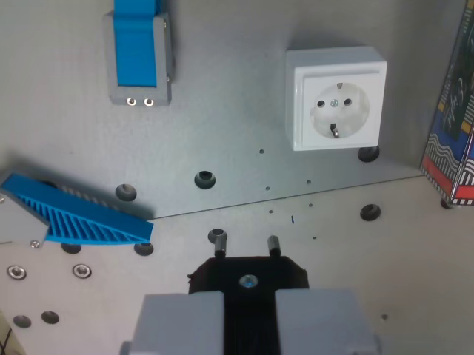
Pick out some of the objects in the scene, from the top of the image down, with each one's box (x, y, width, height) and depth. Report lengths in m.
colorful patterned box: [421, 0, 53, 205]; 0.337 m
white power socket: [286, 47, 101, 104]; 0.320 m

